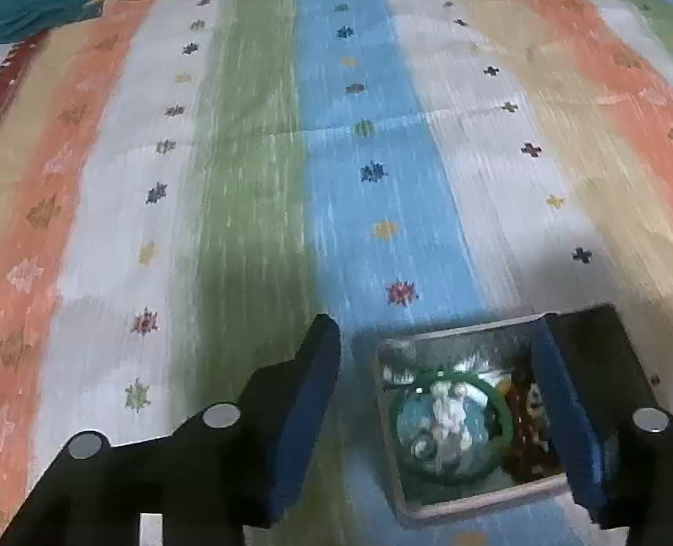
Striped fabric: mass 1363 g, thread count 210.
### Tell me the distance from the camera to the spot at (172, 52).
51.5 centimeters

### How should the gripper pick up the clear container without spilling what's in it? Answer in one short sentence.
Grip it gently by opposite sides and keep it level as it is lifted.

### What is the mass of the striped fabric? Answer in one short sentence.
The striped fabric has a mass of 1363 g.

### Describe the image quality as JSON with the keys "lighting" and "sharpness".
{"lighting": "dim and uneven", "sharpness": "slightly soft and grainy"}

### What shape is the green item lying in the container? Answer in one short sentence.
It is shaped like a round ring.

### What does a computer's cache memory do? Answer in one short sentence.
It keeps frequently used data close to the processor so it can be reached faster.

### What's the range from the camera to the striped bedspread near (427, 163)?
39.3 centimeters

